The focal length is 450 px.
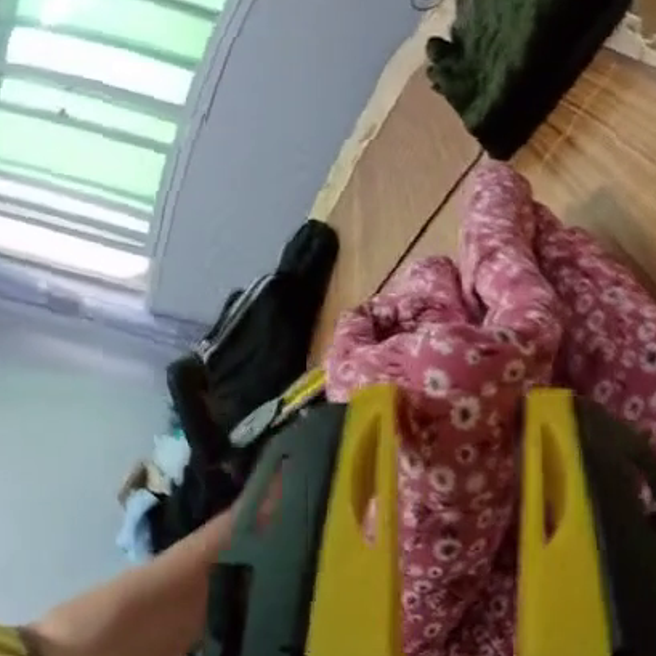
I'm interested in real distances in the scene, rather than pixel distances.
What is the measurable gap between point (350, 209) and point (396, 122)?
0.221 meters

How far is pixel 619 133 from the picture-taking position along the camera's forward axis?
30.5cm

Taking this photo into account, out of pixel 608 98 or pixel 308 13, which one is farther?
pixel 308 13

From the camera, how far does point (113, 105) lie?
79.16 inches

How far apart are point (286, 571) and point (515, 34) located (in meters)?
0.521

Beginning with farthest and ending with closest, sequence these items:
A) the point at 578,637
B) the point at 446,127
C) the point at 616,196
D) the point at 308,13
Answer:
the point at 308,13
the point at 446,127
the point at 616,196
the point at 578,637

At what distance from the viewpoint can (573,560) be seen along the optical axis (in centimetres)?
5.9

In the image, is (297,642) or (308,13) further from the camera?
(308,13)

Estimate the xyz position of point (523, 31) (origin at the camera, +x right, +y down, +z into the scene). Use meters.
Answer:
(0.171, -0.310, 0.382)

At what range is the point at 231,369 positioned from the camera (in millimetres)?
1022

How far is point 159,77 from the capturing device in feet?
6.279

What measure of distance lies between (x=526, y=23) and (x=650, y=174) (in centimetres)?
23.2

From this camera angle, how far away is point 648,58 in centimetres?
28.8

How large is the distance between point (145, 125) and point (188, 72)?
0.348 m

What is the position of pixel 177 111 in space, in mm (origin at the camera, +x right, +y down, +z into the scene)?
(-738, -996, 2004)

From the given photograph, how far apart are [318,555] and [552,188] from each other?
40.2 centimetres

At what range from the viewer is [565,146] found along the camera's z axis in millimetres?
374

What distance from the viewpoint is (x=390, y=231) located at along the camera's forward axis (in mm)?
732

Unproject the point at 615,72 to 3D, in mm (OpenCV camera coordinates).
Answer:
(241, -252, 329)

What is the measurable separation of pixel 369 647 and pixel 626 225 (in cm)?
32.5

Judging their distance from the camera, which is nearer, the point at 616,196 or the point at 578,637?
the point at 578,637

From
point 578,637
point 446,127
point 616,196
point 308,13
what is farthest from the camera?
point 308,13

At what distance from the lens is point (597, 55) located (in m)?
0.360
